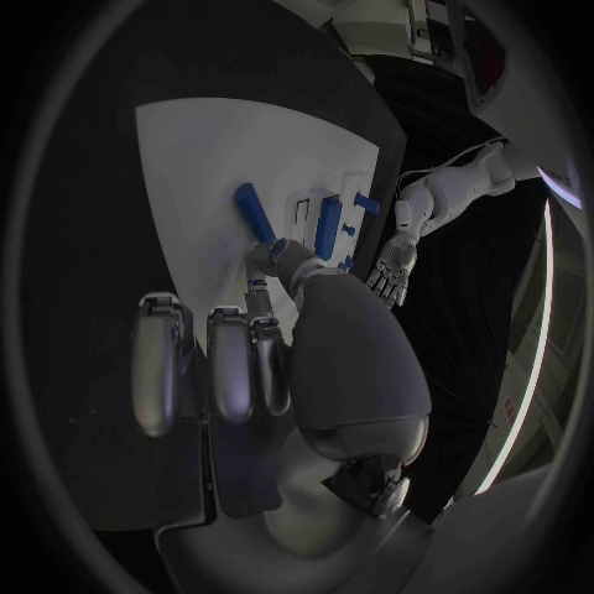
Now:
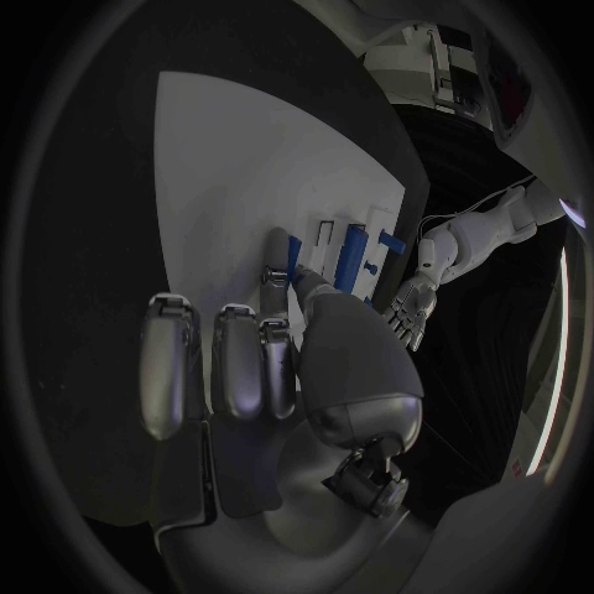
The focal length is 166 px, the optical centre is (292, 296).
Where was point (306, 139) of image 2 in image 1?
[277, 130]
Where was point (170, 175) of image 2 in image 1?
[161, 198]
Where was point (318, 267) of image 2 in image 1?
[299, 240]
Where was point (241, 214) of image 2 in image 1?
[227, 213]
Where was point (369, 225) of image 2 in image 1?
[343, 192]
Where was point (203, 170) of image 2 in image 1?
[189, 185]
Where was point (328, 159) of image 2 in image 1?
[300, 142]
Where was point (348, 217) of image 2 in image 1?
[322, 189]
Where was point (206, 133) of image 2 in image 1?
[186, 151]
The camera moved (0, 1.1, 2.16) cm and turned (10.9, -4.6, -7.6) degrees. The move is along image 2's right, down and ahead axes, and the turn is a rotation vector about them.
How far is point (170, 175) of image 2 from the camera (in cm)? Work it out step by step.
Same point in image 1: (161, 198)
Lens distortion: too large to triangulate
Depth ~ 6.4 cm
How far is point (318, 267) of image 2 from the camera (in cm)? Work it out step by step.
Same point in image 1: (299, 240)
Lens distortion: too large to triangulate
Depth ~ 16.3 cm
